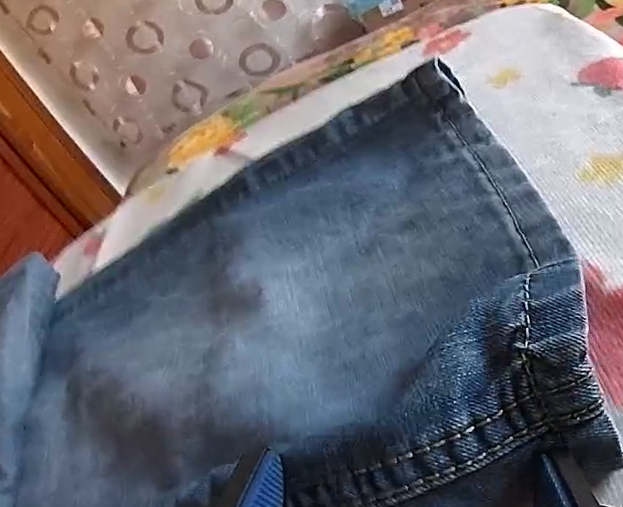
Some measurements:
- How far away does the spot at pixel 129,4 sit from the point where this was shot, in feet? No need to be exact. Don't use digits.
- seven feet
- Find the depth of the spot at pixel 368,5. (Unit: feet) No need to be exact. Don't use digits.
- six feet
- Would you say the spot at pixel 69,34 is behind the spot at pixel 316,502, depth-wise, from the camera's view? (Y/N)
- Y
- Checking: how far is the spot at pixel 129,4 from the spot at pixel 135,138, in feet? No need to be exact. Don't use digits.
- two feet
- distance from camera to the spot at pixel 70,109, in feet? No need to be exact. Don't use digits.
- eight feet
